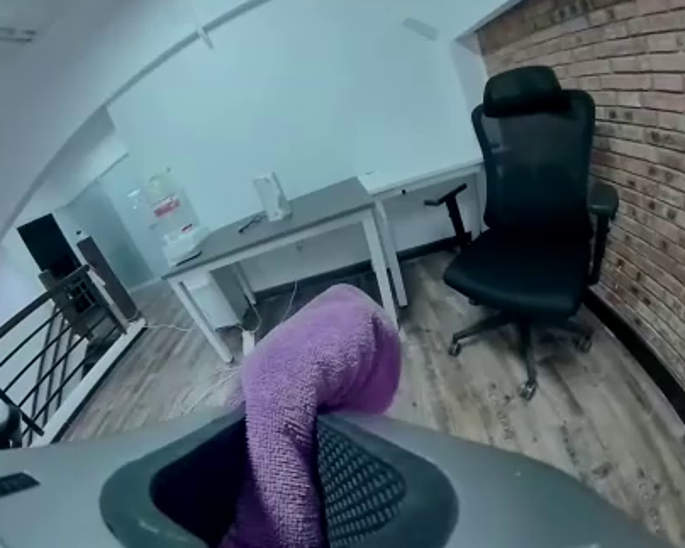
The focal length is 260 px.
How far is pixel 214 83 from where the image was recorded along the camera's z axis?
4.516ft

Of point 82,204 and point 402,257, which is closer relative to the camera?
point 402,257

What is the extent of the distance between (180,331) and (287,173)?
180.1cm

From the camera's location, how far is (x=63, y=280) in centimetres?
158.4

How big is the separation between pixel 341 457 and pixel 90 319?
4.141 meters

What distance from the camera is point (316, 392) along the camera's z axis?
0.095m

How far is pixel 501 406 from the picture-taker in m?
0.906

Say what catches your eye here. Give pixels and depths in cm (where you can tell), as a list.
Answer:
- purple knitted cloth (302,430): 8.5 cm
- black office chair (540,243)
- white desk (285,236): 114.8 cm

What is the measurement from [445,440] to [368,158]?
71.56 inches

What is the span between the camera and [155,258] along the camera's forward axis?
4.025m

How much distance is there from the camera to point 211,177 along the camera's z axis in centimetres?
167.5

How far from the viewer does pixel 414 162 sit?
1.561 m

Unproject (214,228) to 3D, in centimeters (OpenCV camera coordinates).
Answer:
(-101.5, -38.0, 186.7)

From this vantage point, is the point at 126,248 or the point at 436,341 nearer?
the point at 436,341

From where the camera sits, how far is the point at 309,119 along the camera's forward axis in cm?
154.8

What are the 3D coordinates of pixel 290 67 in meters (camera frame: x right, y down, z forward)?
(-0.267, -1.343, 1.382)

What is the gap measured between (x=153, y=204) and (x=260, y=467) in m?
2.012

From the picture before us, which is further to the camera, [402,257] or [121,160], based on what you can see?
[121,160]
